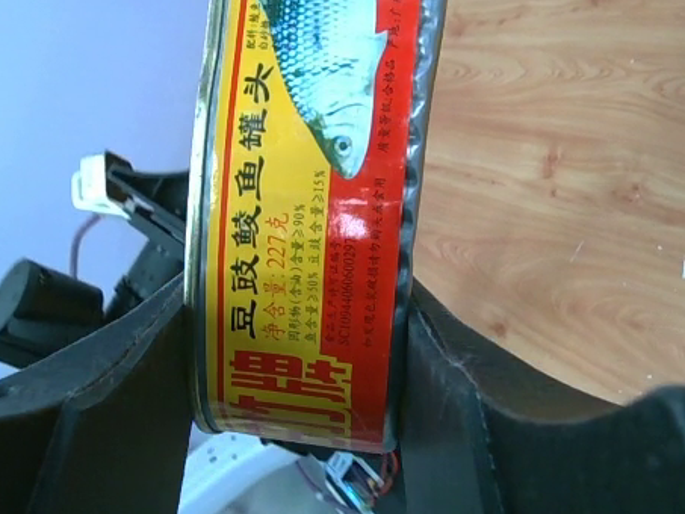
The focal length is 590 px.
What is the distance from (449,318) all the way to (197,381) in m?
0.052

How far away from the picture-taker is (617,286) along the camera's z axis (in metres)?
0.501

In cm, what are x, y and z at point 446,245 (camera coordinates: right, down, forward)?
(11.5, -1.4, 65.8)

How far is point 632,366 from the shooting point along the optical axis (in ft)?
1.564

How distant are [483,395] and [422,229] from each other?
62.6 centimetres

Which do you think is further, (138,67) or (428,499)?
(138,67)

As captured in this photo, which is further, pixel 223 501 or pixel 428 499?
pixel 223 501

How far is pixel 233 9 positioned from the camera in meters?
0.111

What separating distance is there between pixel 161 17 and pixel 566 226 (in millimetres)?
526

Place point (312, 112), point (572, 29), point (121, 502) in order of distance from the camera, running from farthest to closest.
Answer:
point (572, 29) > point (312, 112) > point (121, 502)

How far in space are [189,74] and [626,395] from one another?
601 mm

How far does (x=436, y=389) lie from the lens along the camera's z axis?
8.7 centimetres

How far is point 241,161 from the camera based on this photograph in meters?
0.112

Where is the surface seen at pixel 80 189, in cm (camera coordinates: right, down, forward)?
(-18.9, -4.9, 41.5)

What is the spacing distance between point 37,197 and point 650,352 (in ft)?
2.162

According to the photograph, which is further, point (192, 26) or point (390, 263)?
point (192, 26)

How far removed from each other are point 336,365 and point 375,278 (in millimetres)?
19

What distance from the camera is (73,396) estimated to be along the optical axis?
0.246 ft

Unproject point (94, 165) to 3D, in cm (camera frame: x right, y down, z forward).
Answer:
(-17.6, -6.5, 40.6)

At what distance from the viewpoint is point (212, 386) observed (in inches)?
4.88

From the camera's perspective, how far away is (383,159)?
110 mm

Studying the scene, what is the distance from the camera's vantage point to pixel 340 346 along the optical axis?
0.382 ft

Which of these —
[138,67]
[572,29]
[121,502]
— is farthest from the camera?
[138,67]
